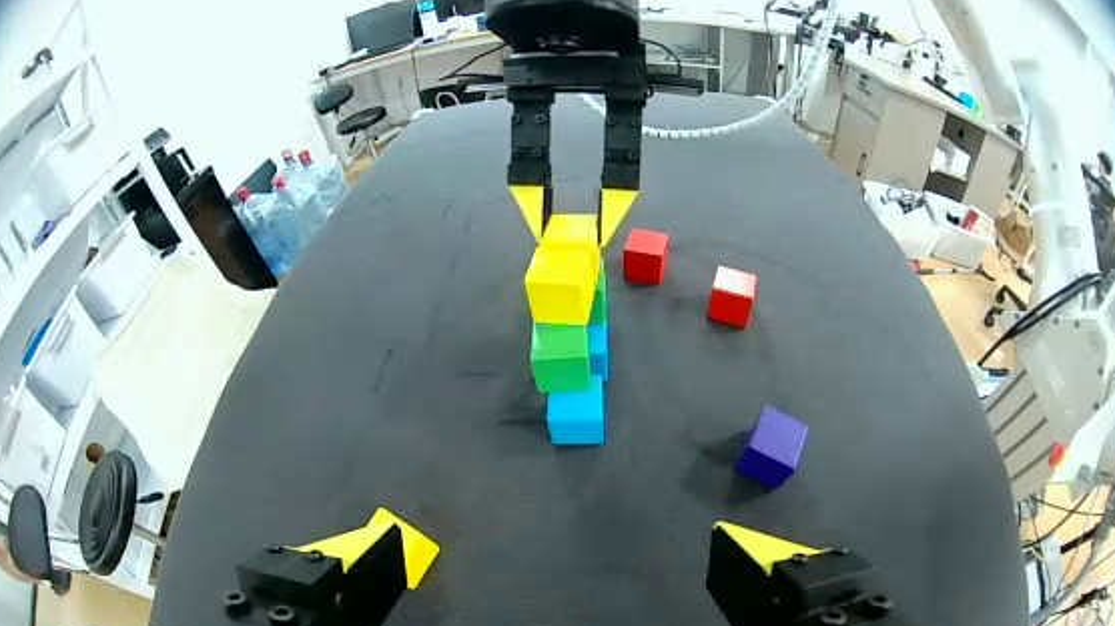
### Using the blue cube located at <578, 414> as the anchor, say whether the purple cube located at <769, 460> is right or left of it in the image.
right

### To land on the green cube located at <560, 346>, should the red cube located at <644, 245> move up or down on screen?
down

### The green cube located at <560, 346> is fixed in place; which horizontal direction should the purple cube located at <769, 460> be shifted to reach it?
left

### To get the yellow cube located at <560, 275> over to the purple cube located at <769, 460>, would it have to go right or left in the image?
right

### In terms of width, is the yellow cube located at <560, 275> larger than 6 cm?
no

